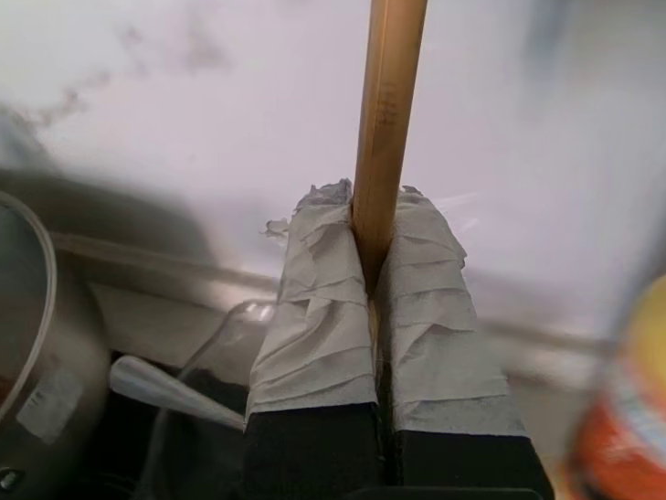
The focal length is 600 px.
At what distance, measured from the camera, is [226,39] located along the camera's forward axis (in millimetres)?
313

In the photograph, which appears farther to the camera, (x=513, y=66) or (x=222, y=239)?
(x=222, y=239)

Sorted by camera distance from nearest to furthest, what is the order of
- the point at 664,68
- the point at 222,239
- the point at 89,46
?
1. the point at 664,68
2. the point at 89,46
3. the point at 222,239

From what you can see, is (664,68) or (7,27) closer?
(664,68)

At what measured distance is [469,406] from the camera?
0.277 ft

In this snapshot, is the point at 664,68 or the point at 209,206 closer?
the point at 664,68

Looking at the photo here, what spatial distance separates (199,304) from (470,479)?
0.454 meters

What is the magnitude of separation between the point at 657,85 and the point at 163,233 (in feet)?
1.152

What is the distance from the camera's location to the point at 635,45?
26.2cm

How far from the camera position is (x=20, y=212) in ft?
1.316

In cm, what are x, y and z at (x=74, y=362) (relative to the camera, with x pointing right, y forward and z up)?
(-16.7, 37.7, -7.3)

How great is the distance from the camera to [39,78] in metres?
0.375

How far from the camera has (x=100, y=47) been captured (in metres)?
0.342

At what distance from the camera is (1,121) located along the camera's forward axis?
1.378 ft

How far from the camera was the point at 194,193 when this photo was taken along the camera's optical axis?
419mm

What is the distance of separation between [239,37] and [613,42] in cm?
18.1

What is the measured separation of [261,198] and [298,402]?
0.327 meters

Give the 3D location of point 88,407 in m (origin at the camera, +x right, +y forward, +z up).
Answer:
(-0.163, 0.390, -0.105)

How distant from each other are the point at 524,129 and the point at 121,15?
0.228m

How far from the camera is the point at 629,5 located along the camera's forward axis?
9.83 inches

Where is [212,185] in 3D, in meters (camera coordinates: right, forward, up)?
(-0.082, 0.405, 0.045)

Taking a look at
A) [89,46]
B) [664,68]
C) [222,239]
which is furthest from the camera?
[222,239]

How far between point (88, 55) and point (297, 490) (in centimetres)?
34.4
